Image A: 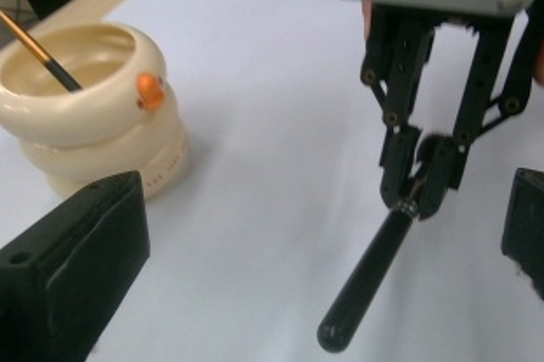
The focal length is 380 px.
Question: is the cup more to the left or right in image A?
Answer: left

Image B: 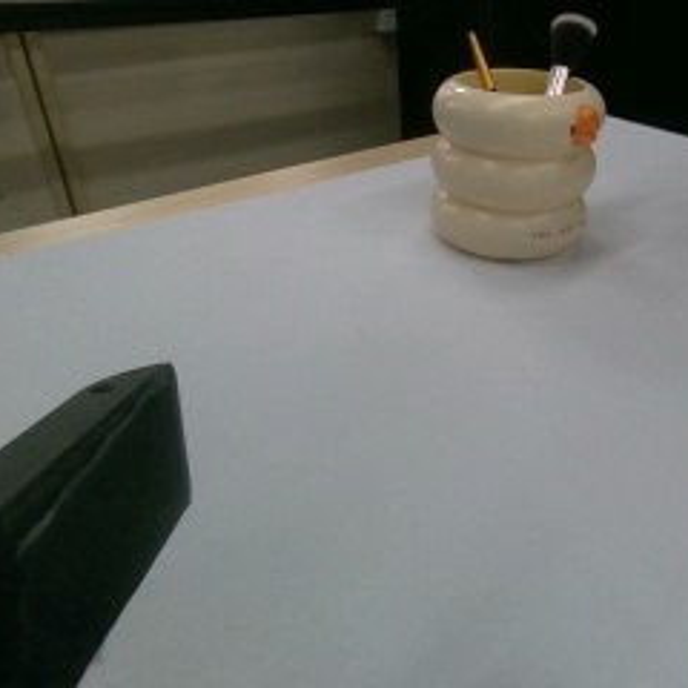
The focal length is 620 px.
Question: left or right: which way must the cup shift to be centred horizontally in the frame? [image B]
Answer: left

